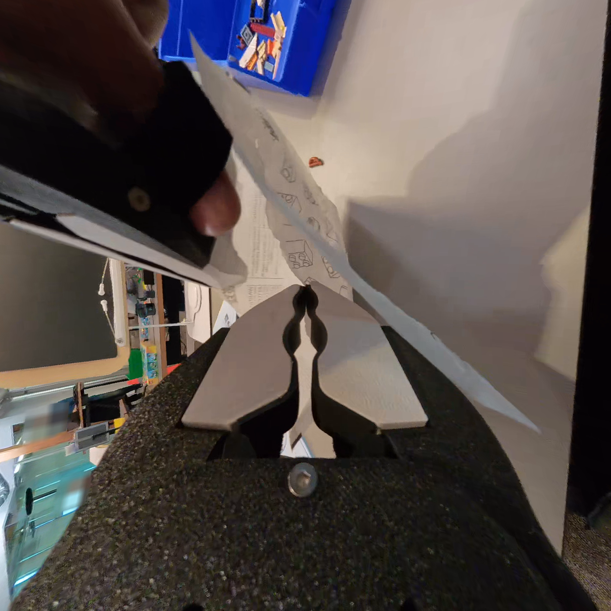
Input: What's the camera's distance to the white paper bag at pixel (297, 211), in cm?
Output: 12.5 cm.
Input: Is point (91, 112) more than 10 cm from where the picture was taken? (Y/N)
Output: N.
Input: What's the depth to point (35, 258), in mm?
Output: 501 mm.
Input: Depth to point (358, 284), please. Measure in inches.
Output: 5.0 in.
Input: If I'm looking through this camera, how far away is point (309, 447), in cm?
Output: 34.8 cm.
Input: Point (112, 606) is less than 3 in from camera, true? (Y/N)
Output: Y.
